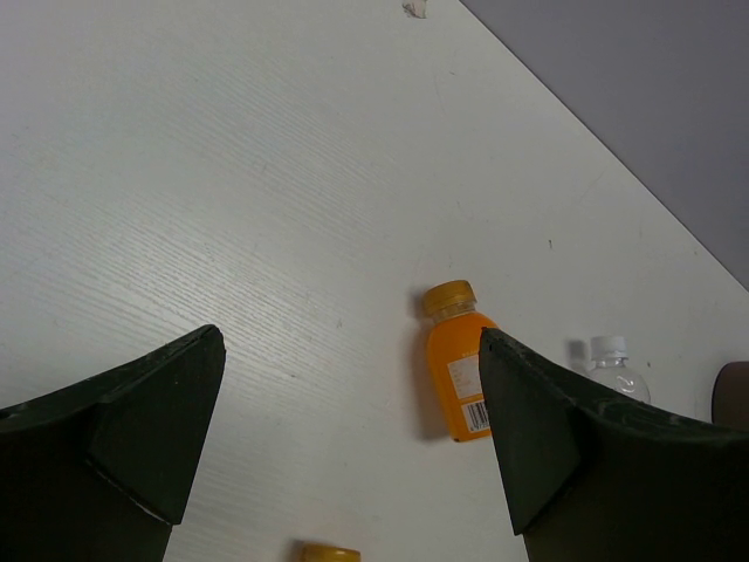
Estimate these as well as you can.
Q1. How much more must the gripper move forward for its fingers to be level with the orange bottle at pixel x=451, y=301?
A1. Roughly 5.3 inches.

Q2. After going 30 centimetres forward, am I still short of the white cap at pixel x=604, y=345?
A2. No.

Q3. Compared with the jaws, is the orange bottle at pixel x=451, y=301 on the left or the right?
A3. My answer: right.

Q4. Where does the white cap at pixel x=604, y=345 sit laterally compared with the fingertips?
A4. That's 9.6 inches to the right.

